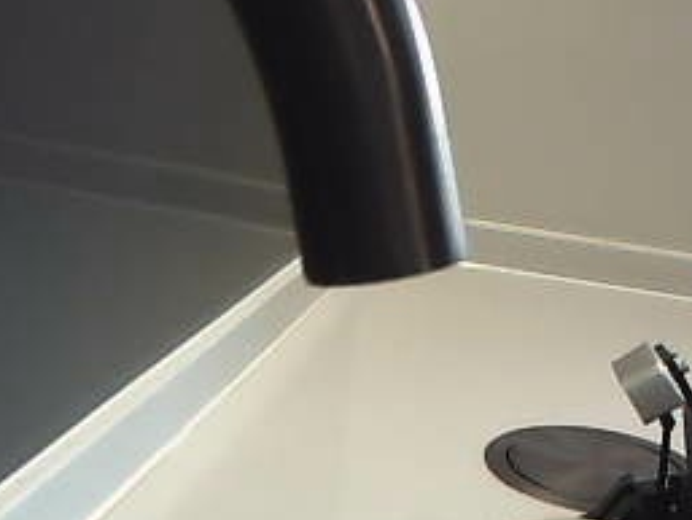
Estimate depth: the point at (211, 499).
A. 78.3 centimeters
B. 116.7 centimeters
A.
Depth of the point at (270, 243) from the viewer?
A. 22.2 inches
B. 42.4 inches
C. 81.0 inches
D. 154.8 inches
B.
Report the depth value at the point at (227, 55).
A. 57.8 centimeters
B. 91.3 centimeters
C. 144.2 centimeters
B.
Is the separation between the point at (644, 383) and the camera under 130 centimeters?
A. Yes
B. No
A.
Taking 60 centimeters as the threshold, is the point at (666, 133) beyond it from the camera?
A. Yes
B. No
A.
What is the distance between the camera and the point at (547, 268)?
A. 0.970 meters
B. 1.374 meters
B.
